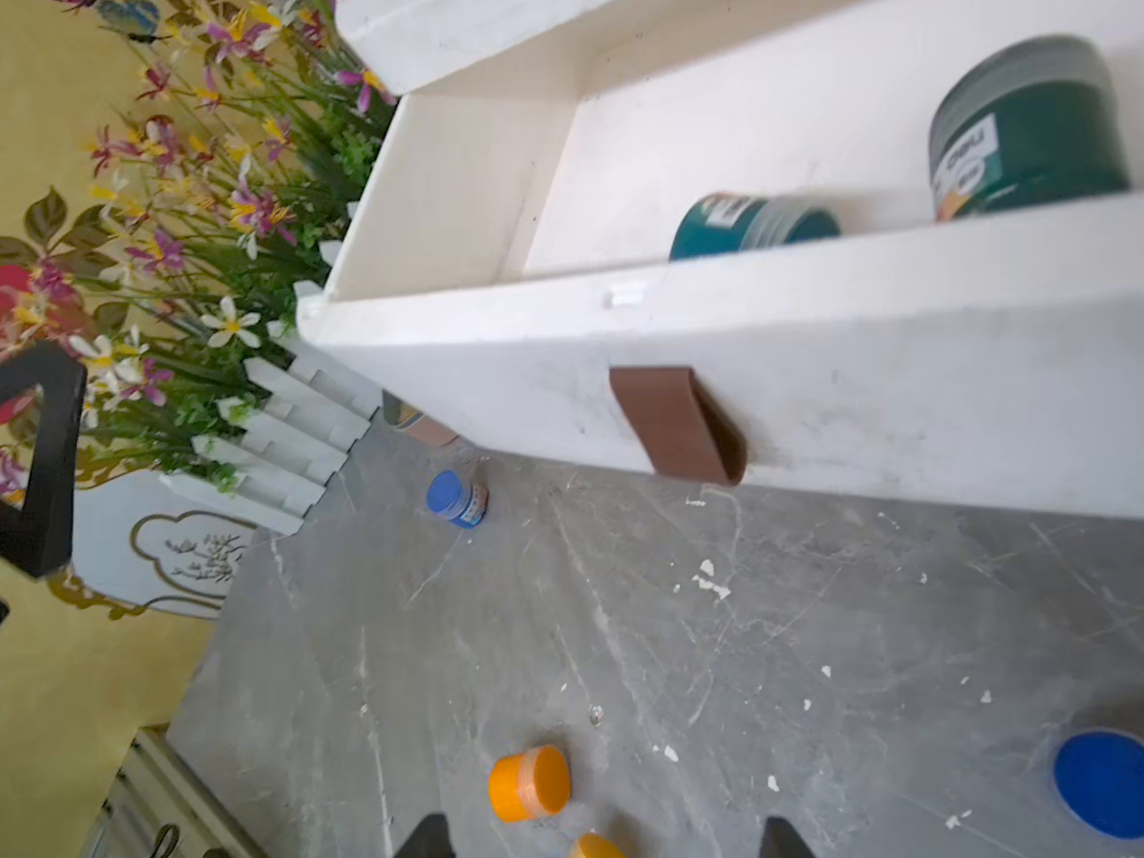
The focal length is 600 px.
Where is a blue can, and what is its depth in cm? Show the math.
Position in the image: (1112, 784)
Endpoints: (1089, 825), (1140, 743)
Apparent size = √((1140 - 1089)² + (825 - 743)²) = 97 px
Real size ≈ 3.1 cm
Depth = focal length × real size / apparent size = 600 × 3.1 / 97 = 19.2 cm
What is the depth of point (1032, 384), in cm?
9.6
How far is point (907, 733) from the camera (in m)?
0.261
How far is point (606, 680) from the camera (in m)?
0.343
